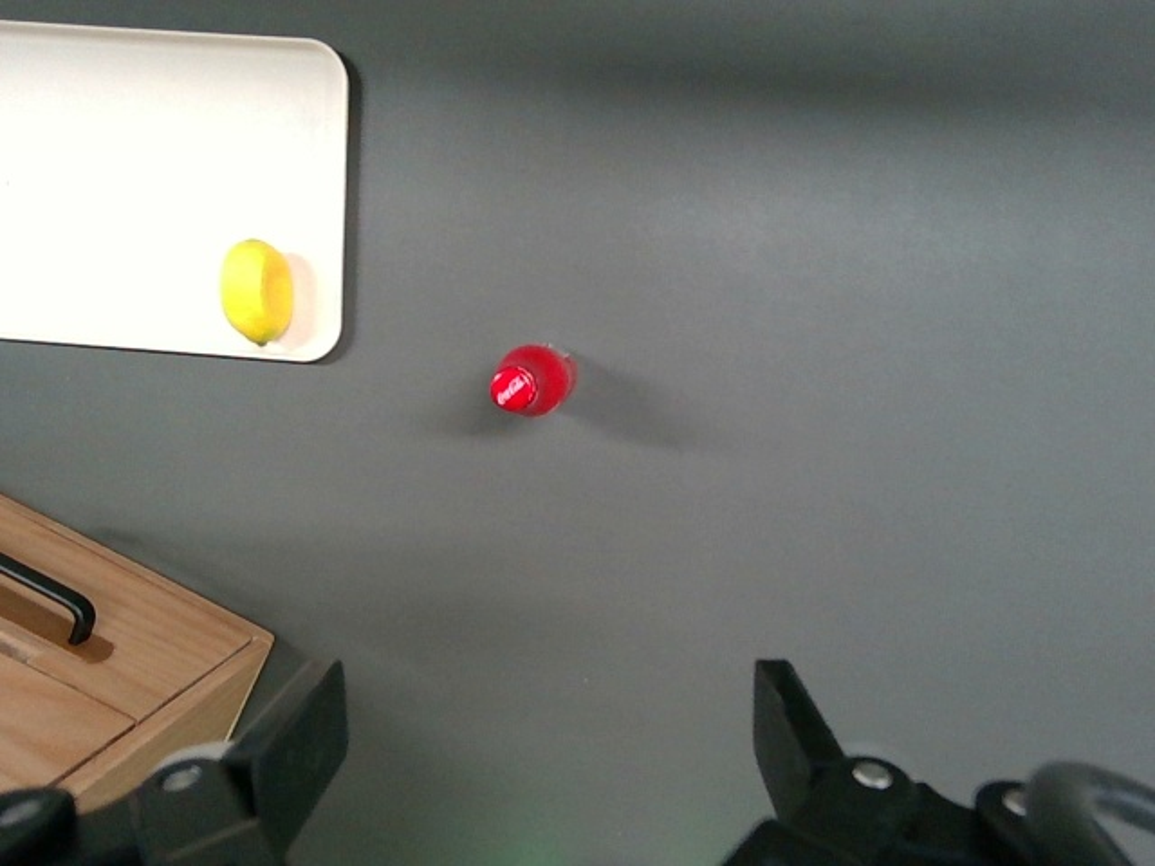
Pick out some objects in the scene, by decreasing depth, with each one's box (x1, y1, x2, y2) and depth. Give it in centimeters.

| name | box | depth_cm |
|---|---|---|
| white tray | [0, 22, 348, 361] | 59.1 |
| wooden drawer box | [0, 496, 273, 810] | 54.7 |
| yellow lemon | [220, 240, 294, 346] | 54.4 |
| red bottle | [491, 345, 578, 417] | 43.1 |

